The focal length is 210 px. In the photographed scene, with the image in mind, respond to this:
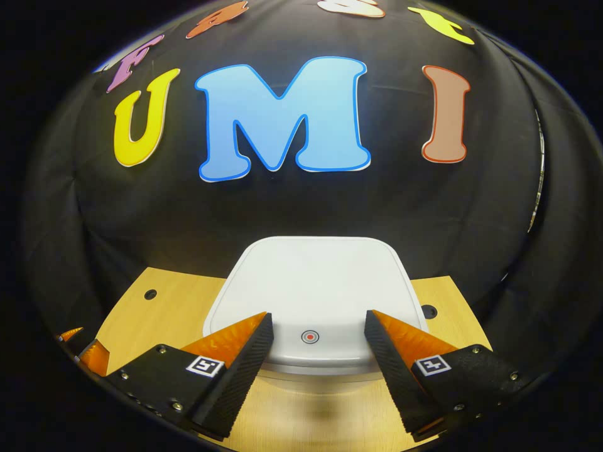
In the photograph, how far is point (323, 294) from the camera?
0.192 metres

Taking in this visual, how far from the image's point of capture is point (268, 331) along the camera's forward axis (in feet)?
0.432

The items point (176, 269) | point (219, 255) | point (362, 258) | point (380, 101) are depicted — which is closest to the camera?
point (362, 258)

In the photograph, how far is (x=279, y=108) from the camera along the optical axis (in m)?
0.315

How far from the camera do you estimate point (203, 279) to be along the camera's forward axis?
0.594 meters

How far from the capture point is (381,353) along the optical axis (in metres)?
0.092

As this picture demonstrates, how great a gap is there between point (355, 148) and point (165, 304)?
70.5cm

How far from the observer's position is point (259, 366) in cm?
9.7

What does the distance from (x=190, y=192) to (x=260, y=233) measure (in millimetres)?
210

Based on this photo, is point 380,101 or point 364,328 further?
point 380,101

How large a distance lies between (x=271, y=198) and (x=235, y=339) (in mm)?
356

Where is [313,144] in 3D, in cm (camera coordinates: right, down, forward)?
(2.0, -17.4, 35.0)

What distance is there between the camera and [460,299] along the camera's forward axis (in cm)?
42.4

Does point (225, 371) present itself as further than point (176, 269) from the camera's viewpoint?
No

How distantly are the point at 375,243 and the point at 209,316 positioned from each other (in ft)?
0.769

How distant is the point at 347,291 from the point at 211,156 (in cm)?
37.9

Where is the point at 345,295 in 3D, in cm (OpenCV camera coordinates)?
(4.4, 7.9, 18.7)

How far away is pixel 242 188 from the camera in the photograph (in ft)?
1.353

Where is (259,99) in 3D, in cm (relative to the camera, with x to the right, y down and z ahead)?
(-8.7, -27.3, 30.6)

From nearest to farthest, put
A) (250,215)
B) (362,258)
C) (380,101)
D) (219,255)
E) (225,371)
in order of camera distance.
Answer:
(225,371), (362,258), (380,101), (250,215), (219,255)

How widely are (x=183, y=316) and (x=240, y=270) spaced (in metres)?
0.407

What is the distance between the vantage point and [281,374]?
4.76 inches

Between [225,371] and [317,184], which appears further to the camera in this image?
[317,184]
